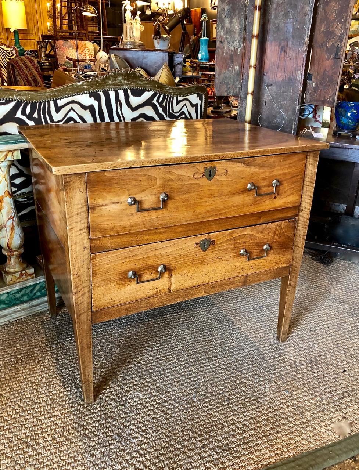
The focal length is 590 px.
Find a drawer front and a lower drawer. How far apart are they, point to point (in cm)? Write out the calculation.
Drawer front: pixel (190, 192), depth ≈ 202.2 cm
Lower drawer: pixel (189, 263), depth ≈ 212.8 cm
Difference across the image ≈ 24.6 cm
Depth difference = 212.8 - 202.2 = 10.6 cm
Distance = √(difference across the image² + depth difference²) = √(24.6² + 10.6²) = 26.8 cm
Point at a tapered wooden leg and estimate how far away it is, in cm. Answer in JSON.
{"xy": [80, 277], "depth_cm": 194.8}
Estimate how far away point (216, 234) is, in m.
2.140
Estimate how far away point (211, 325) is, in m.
2.682
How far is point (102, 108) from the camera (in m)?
2.796
